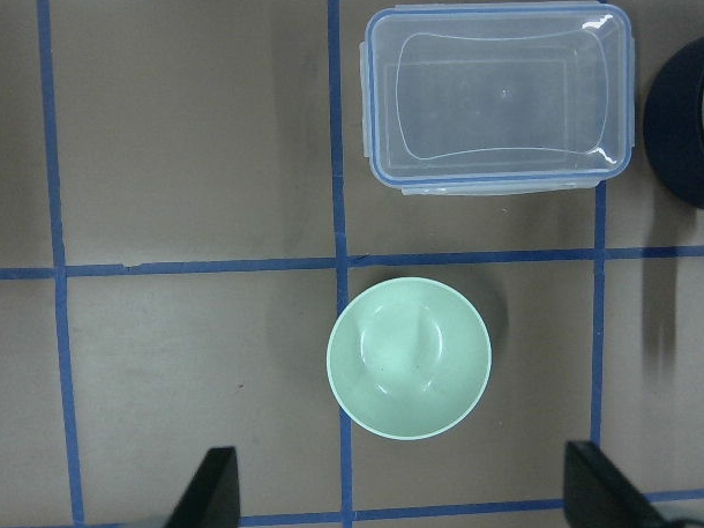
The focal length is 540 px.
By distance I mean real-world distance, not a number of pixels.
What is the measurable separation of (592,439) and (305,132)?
38.9cm

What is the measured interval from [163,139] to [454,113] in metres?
0.245

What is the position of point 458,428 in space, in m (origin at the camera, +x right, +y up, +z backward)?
(0.099, -0.152, -0.498)

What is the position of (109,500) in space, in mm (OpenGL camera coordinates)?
(-220, -214, -488)

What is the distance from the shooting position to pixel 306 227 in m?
0.473

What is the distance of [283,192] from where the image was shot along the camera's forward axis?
1.540 feet

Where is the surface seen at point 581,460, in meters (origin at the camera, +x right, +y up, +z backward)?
(0.058, -0.049, -0.134)

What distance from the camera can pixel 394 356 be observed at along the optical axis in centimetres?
48.0

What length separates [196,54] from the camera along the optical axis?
0.455 meters

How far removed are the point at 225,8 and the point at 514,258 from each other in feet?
1.084

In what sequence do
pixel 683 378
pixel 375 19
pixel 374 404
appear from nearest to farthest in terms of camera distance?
1. pixel 375 19
2. pixel 374 404
3. pixel 683 378

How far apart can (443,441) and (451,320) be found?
0.123 metres

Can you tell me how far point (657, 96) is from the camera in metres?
0.458

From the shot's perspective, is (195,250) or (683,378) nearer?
(195,250)

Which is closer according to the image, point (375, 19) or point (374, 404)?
point (375, 19)

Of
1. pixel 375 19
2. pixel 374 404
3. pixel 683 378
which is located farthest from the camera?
pixel 683 378

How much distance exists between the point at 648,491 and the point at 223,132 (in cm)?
51.9

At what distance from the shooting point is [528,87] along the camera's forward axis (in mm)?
396

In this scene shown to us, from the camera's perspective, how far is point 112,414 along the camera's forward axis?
480 millimetres

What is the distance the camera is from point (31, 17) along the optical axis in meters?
0.446

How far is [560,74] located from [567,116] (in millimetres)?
31

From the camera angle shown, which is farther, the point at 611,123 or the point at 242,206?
the point at 242,206

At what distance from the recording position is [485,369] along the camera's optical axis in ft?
1.422
